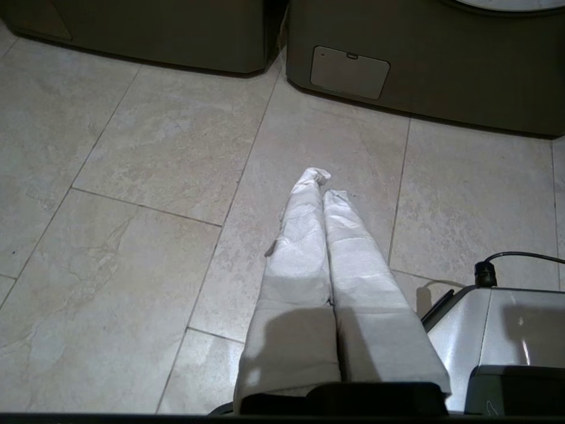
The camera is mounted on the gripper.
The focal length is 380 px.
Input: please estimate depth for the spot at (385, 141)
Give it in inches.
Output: 35.6 inches
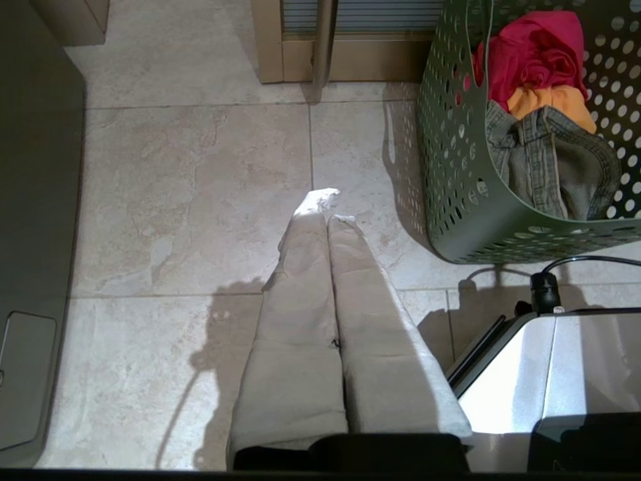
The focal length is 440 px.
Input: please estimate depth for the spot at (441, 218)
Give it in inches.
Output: 25.3 inches
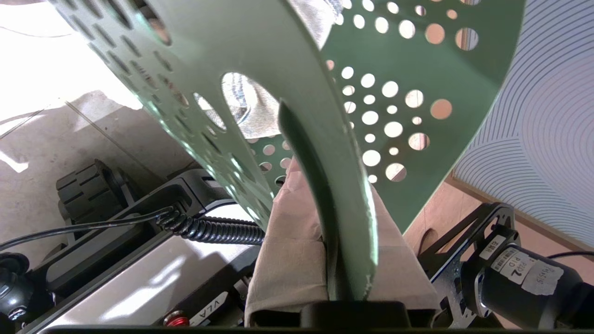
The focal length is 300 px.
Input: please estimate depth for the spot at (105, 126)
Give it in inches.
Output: 18.9 inches
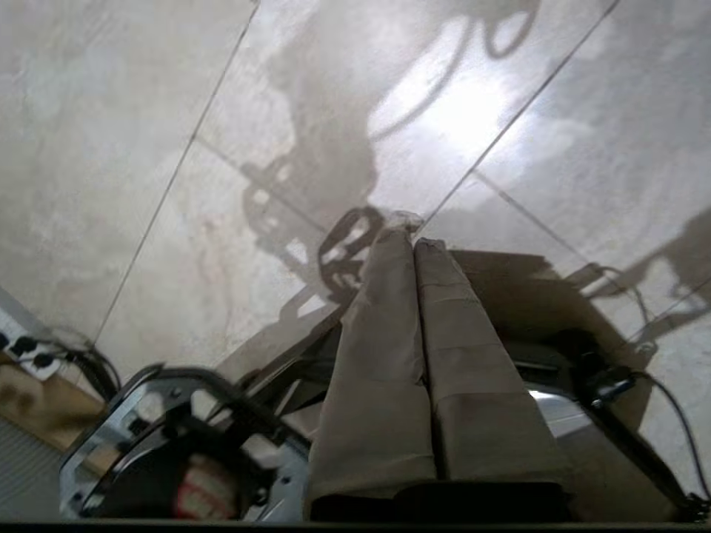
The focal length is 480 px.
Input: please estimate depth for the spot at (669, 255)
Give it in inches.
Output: 25.5 inches
